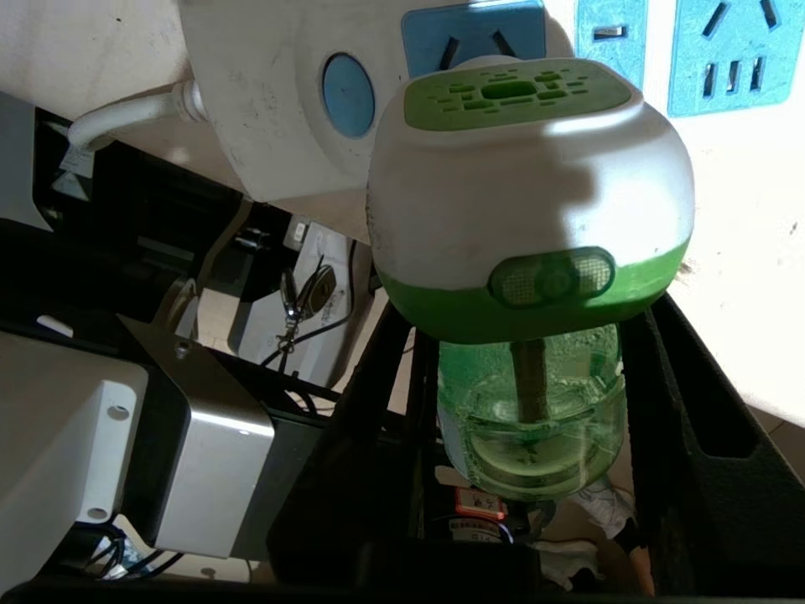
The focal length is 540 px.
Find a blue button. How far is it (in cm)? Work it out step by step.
Location: (345, 82)
Endpoints: (348, 54), (348, 136)
Size in the image = 136 − 54 = 82 px
Actual size ≈ 2.4 cm
Depth = focal length × actual size / size in the image = 540 × 2.4 / 82 = 15.8 cm
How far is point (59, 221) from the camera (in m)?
0.73
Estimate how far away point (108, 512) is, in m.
0.38
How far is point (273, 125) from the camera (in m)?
0.17
